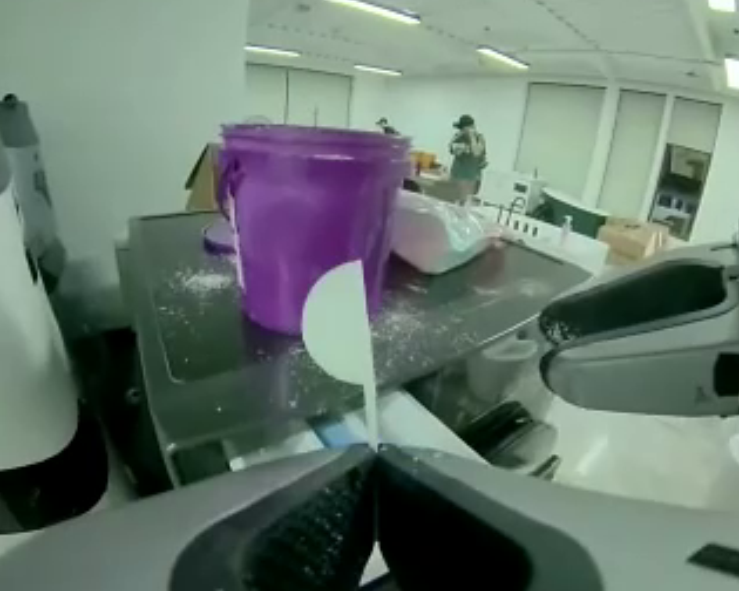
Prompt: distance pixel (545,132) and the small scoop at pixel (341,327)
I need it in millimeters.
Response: 6253 millimetres

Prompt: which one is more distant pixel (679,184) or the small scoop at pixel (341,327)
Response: Pixel (679,184)

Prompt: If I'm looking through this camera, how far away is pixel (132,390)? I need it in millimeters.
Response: 1239 millimetres

